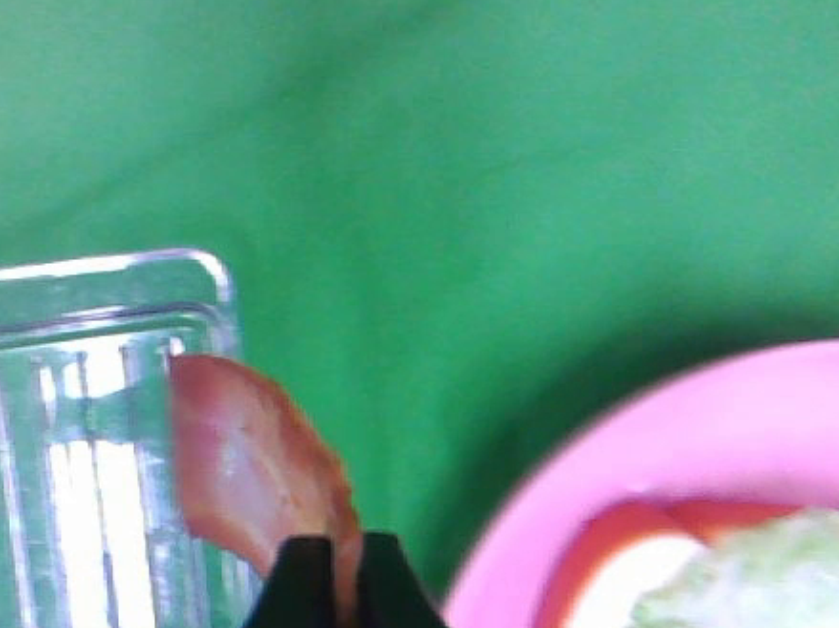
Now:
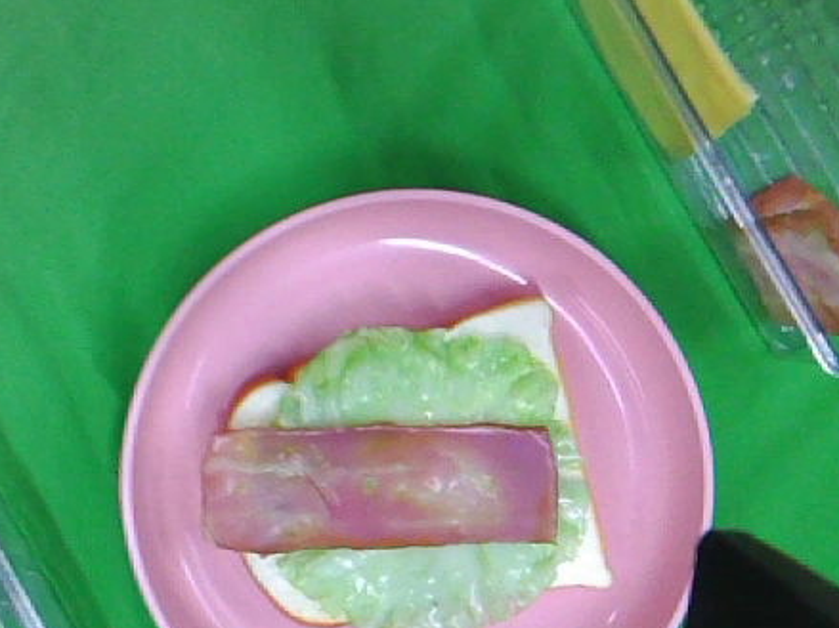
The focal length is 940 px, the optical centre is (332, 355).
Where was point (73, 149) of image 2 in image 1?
[519, 98]
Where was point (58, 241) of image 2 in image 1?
[447, 217]
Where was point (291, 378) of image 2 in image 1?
[709, 539]
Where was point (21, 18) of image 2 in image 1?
out of view
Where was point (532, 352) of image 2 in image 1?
out of view
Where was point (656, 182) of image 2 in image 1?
out of view
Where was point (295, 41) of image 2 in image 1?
out of view
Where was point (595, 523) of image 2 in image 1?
out of view
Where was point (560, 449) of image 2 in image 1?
out of view
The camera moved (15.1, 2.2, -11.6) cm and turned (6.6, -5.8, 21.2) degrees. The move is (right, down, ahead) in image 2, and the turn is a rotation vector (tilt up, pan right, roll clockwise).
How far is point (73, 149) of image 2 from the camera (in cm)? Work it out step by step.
Same point in image 1: (519, 98)
Lens distortion: small
Without the rotation = (519, 98) rotated by (-6.6, 5.8, -21.2) degrees = (525, 139)
Shift in x = 525 - 73 = 452 px
Pixels from centre = 525 - 332 = 193 px
Depth = (focal length × move right - pixels from centre × move ahead) / shift = (940 × 15.1 - 193 × (-11.6)) / 452 = (14194 - (-2238.8)) / 452 = 16432.8 / 452 = 36.4 cm
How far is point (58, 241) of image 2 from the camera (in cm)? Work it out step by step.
Same point in image 1: (447, 217)
Lens distortion: small
Without the rotation = (447, 217) rotated by (-6.6, 5.8, -21.2) degrees = (502, 273)
Shift in x = 502 - 58 = 444 px
Pixels from centre = 502 - 332 = 170 px
Depth = (focal length × move right - pixels from centre × move ahead) / shift = (940 × 15.1 - 170 × (-11.6)) / 444 = (14194 - (-1972)) / 444 = 16166 / 444 = 36.4 cm
